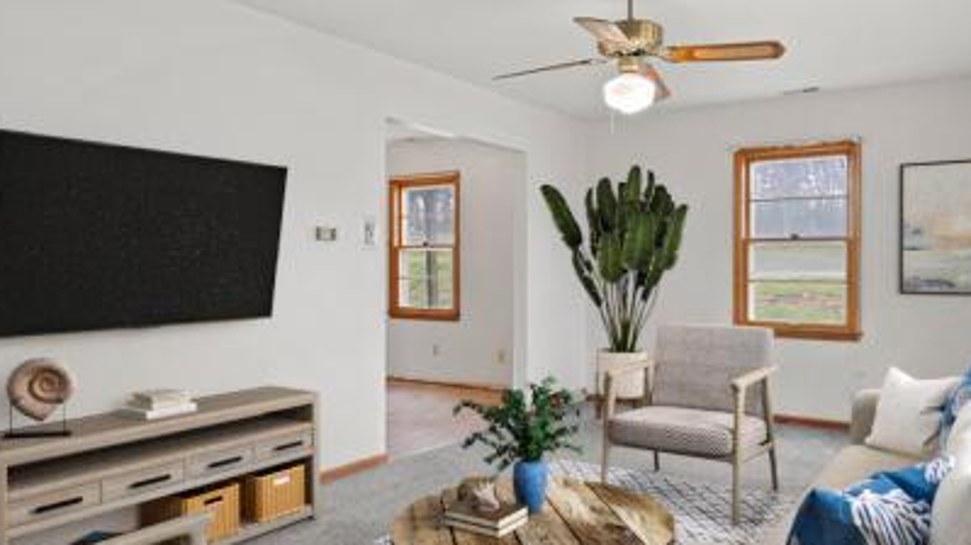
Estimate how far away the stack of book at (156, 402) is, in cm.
327.7
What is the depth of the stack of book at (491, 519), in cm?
264.1
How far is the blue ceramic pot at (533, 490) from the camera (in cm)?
276.8
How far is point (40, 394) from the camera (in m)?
2.936
